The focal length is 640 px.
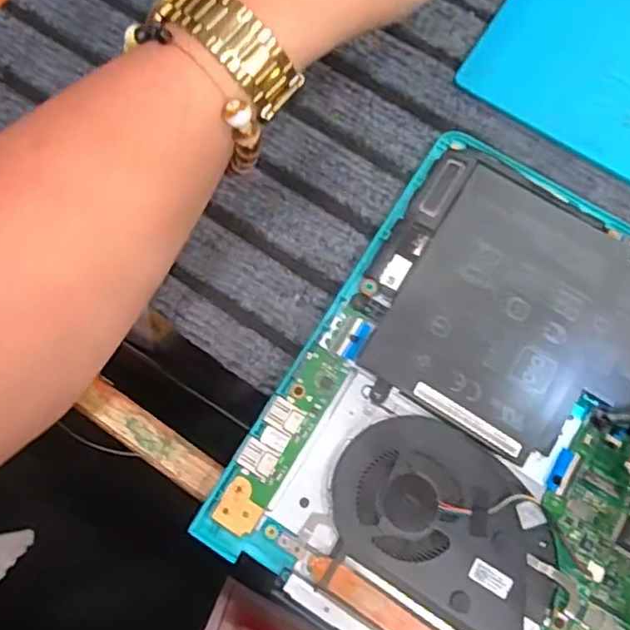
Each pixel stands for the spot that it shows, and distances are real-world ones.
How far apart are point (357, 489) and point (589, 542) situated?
0.099 m

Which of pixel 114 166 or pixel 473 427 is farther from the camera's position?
pixel 473 427

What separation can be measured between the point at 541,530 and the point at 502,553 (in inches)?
0.82

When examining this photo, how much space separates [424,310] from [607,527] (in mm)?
117

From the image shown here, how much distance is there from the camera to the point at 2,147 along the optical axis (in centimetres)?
23.1

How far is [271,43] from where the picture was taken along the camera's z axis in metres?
0.236

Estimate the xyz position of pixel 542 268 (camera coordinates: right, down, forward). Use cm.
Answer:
(10.4, -2.2, 31.3)

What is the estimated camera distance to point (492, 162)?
0.325m

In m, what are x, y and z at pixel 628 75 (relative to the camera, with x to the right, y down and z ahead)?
(0.163, -0.126, 0.354)

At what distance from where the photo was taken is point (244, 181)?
320 millimetres

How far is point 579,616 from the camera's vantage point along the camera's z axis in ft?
0.925

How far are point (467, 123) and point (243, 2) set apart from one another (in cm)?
15.2

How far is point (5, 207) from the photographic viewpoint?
8.69 inches

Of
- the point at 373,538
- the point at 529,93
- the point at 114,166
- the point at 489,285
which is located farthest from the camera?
the point at 529,93

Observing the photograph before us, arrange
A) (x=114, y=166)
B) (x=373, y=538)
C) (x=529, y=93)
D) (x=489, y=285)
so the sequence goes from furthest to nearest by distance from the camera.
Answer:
(x=529, y=93), (x=489, y=285), (x=373, y=538), (x=114, y=166)

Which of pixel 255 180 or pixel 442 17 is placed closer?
pixel 255 180

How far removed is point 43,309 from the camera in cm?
22.7

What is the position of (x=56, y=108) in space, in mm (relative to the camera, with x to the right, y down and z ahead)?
(-98, -78, 232)

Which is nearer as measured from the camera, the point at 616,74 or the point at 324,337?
the point at 324,337

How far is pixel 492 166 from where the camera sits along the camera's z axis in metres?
0.323

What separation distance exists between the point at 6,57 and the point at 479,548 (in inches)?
13.15

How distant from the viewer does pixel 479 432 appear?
0.292 meters

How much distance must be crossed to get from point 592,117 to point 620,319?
4.40 inches
